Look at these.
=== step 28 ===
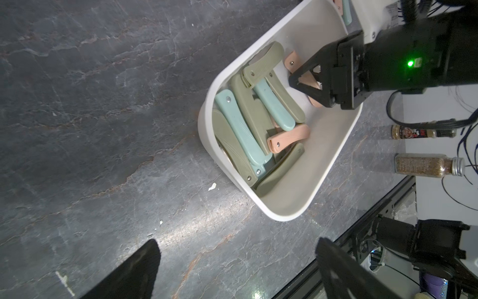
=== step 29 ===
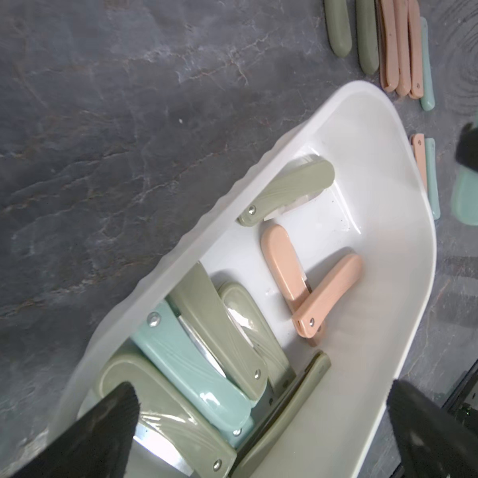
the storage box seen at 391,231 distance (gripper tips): 19.0 cm.
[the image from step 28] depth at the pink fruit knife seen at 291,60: 24.7 cm.
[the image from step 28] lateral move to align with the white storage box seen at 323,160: Right by 11.2 cm.
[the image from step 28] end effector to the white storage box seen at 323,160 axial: 12.6 cm.
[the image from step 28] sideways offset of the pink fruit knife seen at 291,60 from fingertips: Right by 8.1 cm.
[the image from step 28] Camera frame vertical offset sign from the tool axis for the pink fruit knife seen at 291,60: Up.
